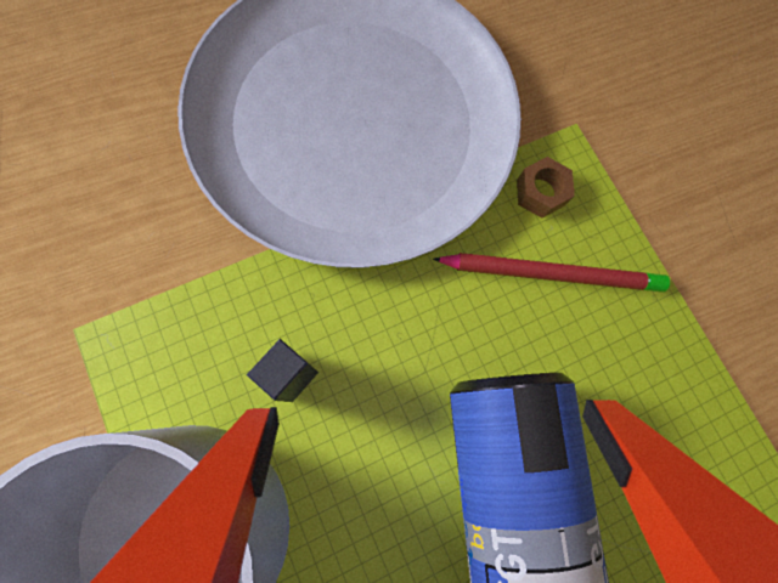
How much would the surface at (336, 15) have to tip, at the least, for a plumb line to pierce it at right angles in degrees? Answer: ~21 degrees
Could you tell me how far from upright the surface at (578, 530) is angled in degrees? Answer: ~68 degrees
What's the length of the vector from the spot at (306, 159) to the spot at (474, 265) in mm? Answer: ~105mm
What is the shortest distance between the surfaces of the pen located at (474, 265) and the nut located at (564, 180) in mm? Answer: ~26mm
